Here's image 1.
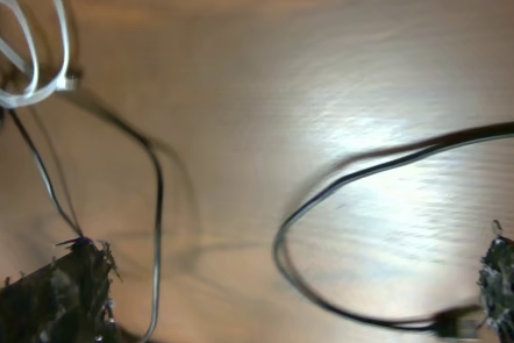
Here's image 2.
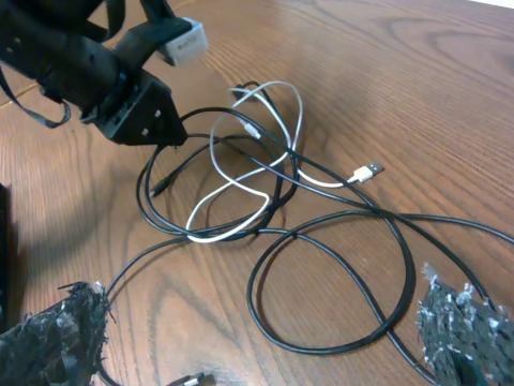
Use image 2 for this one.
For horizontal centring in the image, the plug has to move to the right.
